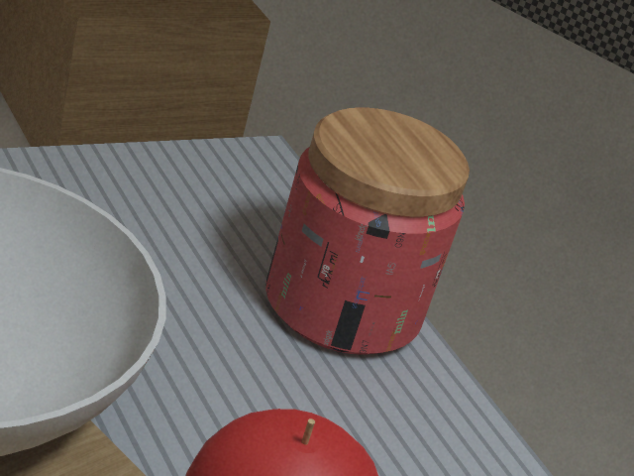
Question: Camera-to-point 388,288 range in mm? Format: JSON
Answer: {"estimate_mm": 608}

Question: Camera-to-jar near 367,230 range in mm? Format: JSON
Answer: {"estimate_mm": 590}

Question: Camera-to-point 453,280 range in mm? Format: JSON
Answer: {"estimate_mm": 2053}

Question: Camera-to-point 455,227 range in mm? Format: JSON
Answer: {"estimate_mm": 614}

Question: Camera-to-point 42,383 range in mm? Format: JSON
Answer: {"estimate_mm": 560}

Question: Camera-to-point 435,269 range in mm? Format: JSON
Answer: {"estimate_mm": 620}

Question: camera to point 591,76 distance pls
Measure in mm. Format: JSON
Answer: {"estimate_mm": 2828}

